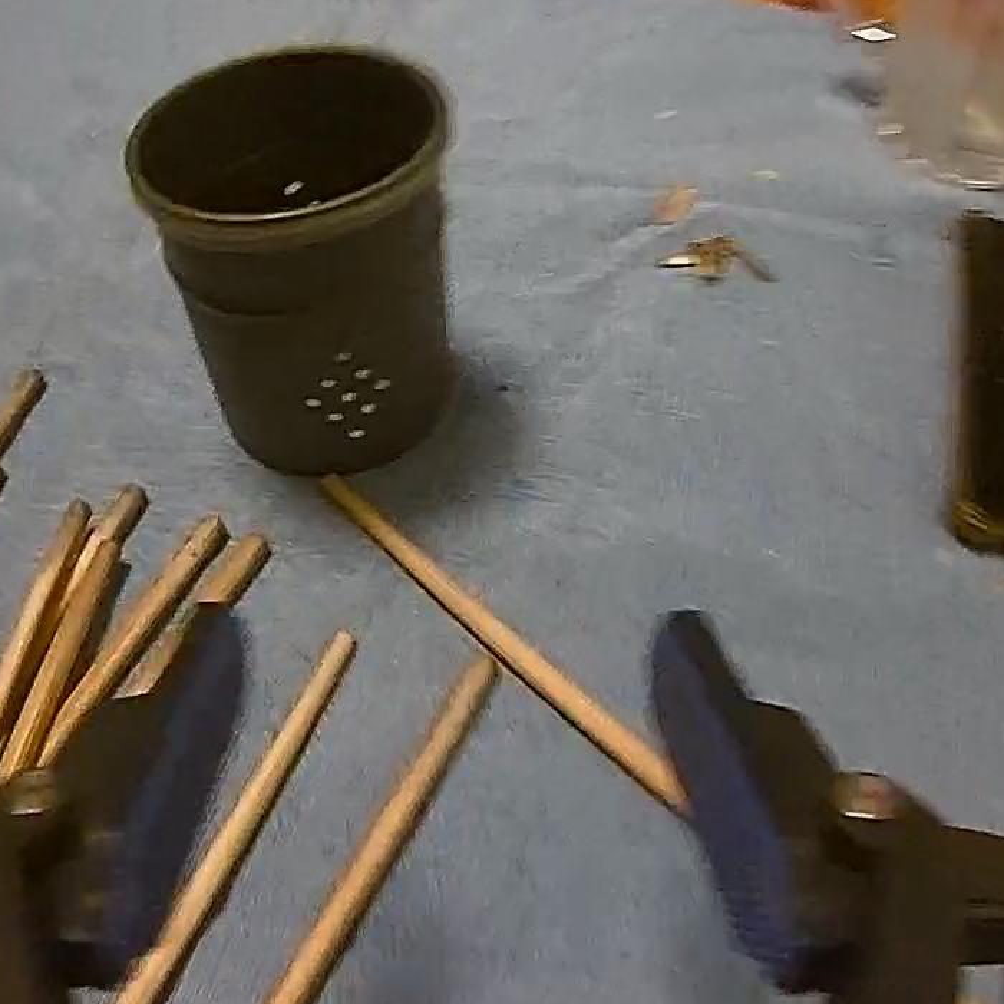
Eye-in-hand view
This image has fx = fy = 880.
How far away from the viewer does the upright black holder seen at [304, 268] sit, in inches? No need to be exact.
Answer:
It's roughly 8in from the lens.
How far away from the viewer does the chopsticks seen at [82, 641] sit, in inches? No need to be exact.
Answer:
It's roughly 9in from the lens.
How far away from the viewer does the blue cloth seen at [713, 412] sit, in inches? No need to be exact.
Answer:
It's roughly 10in from the lens.
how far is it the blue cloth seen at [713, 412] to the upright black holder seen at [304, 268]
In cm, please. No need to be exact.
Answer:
I get 14cm.
